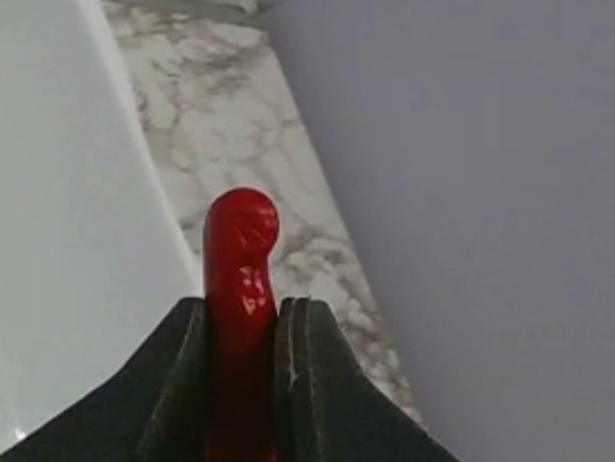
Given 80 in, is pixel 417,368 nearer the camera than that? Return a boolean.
True
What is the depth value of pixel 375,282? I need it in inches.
Roughly 37.3 in from the viewpoint.
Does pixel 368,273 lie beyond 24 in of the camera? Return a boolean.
True
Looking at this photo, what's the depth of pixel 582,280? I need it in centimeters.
That's 83.9 cm.
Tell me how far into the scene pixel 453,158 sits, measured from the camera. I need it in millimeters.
It's roughly 901 mm from the lens.
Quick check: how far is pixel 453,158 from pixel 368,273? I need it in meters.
~0.141 m
